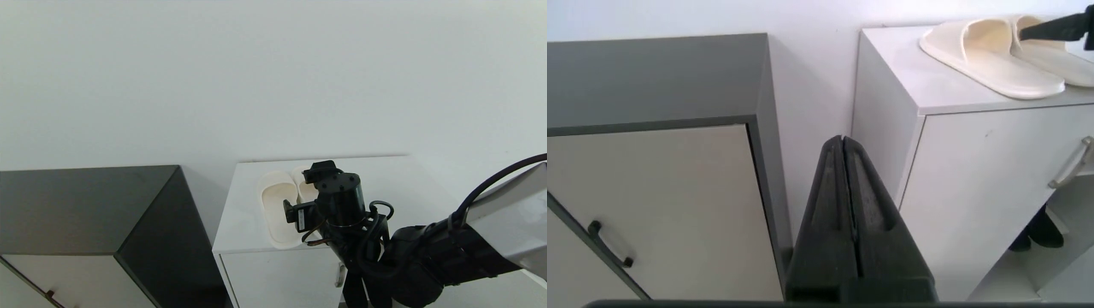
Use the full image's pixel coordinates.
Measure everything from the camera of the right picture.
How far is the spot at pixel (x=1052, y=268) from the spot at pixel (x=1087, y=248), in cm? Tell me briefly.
I get 9.6 centimeters.
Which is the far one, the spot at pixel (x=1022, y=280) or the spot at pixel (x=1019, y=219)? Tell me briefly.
Probably the spot at pixel (x=1022, y=280).
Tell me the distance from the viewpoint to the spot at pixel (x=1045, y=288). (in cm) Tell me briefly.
The depth is 56.3 centimeters.
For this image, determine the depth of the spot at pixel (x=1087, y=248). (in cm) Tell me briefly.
Depth: 47.0 centimeters.
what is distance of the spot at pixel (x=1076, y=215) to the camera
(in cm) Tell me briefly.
The spot at pixel (x=1076, y=215) sits about 48.7 centimeters away.
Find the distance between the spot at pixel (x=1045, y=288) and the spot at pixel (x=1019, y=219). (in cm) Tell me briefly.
It's about 33.2 centimeters.
